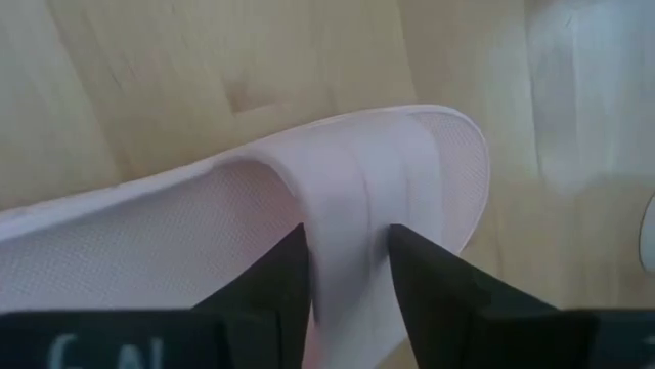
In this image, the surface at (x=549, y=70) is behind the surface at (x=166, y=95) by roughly 9.2 centimetres.
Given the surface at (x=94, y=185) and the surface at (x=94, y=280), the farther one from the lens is the surface at (x=94, y=185).
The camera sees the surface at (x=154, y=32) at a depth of 12.4 centimetres.
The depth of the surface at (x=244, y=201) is 11.2 centimetres.
